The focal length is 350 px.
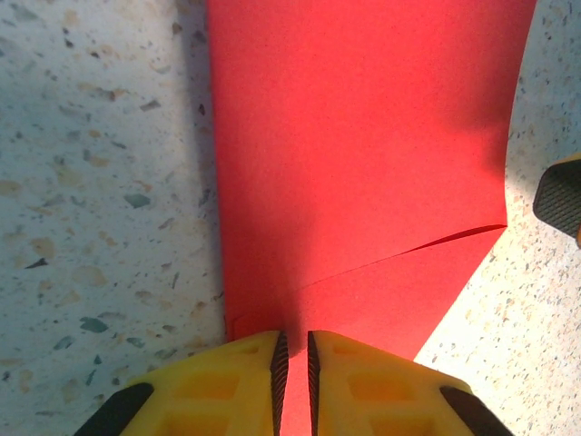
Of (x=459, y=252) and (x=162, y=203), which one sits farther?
(x=459, y=252)

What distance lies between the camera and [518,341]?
0.523 ft

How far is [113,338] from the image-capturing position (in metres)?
0.072

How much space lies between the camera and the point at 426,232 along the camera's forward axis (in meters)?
0.108

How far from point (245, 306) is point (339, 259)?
0.028m

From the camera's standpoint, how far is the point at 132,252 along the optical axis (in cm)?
6.9

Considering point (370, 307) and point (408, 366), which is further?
point (370, 307)

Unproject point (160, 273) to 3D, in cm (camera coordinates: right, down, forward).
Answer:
(-2.7, 1.2, 7.3)

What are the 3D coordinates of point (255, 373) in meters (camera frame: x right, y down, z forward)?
(-0.007, 0.030, 0.067)

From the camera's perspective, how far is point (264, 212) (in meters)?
0.080

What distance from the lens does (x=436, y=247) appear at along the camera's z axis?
11.3 cm

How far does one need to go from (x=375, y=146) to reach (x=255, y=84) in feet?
0.116

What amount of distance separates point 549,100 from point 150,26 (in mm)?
128

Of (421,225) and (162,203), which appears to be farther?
(421,225)

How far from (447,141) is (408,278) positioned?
0.043 metres

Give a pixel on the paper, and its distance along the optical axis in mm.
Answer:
(363, 135), 87 mm

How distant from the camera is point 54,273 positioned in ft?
0.209

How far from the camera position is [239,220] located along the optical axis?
78 millimetres
